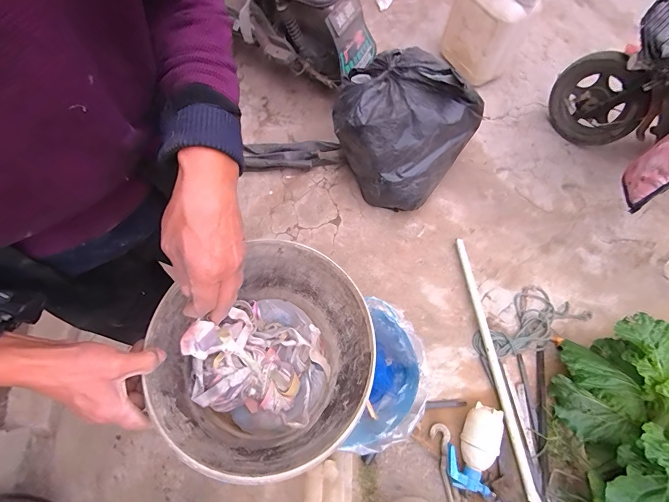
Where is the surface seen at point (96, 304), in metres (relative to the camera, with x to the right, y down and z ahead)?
(-0.408, 0.091, 0.571)

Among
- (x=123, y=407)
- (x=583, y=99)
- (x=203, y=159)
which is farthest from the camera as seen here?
(x=583, y=99)

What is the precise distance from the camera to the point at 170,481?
3.460 ft

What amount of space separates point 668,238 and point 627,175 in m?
0.564

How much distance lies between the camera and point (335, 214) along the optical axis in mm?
1453

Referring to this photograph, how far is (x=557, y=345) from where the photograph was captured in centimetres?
122.0

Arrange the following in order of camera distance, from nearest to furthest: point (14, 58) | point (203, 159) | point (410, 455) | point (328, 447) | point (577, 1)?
point (14, 58)
point (203, 159)
point (328, 447)
point (410, 455)
point (577, 1)

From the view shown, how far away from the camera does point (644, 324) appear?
1049 millimetres

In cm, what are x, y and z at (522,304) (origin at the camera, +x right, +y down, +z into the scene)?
(72.7, 20.6, 129.6)

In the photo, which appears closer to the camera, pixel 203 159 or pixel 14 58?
pixel 14 58

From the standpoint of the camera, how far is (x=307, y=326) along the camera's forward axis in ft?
2.172

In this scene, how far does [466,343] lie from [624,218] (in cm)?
90.6

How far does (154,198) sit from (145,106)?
0.149 metres

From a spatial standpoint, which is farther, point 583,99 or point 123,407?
point 583,99

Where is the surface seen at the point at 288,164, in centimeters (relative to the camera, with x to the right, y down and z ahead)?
(-21.0, -39.5, 151.8)

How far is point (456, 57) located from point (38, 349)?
6.842 ft

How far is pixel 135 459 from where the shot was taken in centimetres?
107.6

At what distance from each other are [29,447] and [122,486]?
12.14 inches

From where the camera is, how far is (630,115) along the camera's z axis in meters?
1.365

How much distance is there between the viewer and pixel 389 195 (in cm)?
134.2

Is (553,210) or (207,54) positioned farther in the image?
(553,210)

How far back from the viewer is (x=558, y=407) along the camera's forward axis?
1.108m

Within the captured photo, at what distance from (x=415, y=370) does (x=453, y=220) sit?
773 mm
